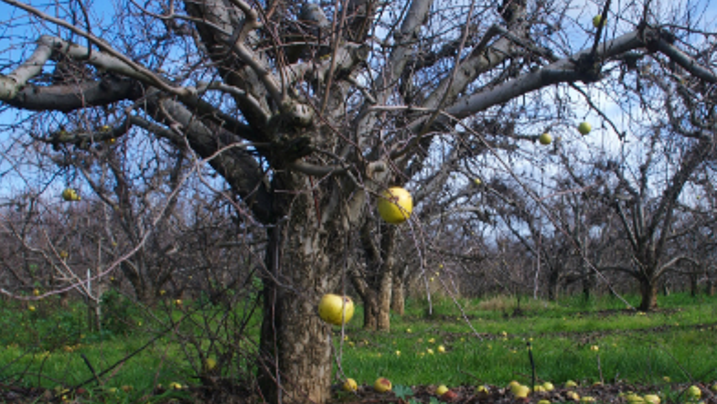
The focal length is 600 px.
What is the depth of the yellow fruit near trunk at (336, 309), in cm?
277.4
